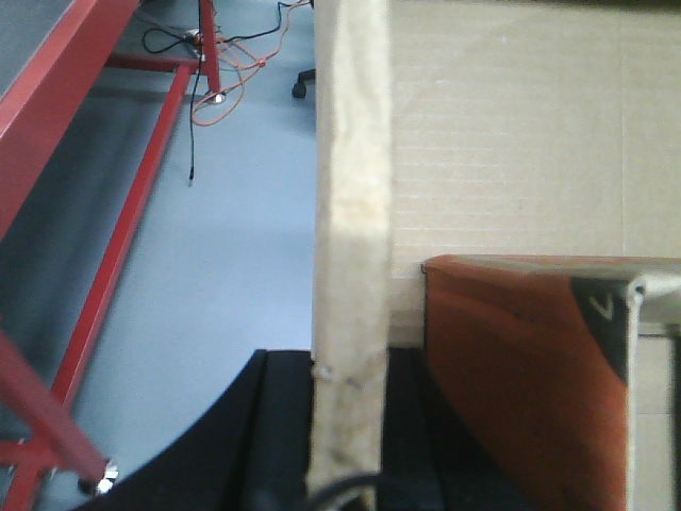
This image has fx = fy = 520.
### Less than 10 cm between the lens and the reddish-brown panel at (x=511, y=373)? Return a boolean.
False

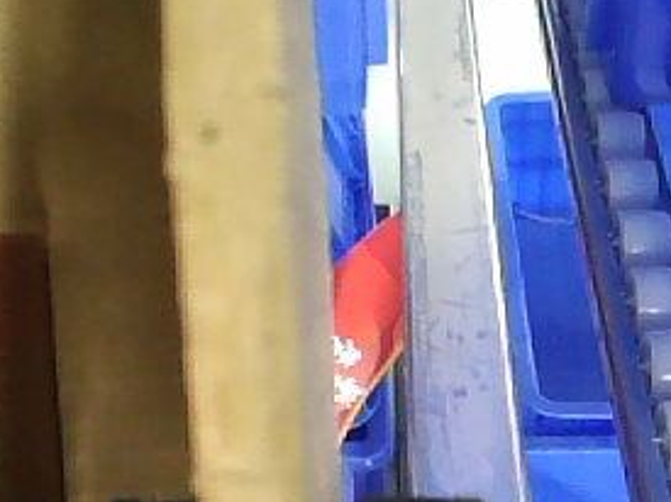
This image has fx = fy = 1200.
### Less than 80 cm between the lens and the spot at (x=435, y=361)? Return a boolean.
True

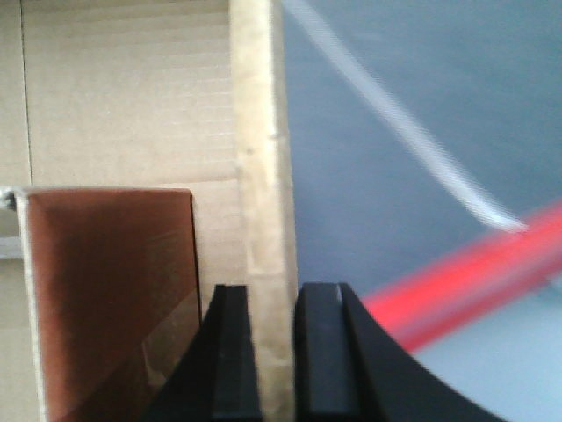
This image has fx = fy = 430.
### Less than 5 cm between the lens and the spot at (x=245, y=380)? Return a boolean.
False

